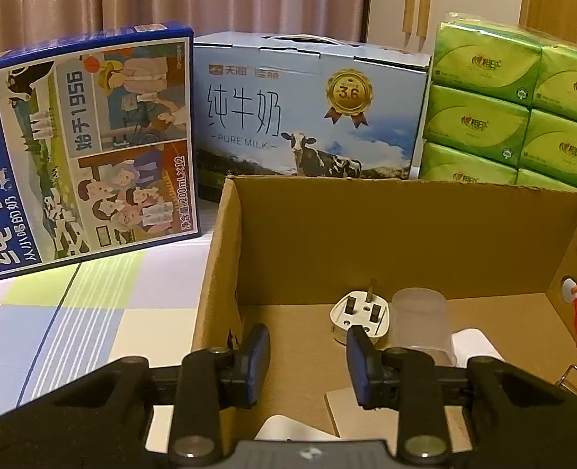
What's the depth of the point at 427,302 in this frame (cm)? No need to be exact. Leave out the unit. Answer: 32
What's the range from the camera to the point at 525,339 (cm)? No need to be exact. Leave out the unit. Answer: 31
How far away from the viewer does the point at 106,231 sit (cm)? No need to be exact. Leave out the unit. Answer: 38
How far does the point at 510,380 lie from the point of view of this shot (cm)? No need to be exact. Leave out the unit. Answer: 8
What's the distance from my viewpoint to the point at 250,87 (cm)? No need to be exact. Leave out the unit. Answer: 39
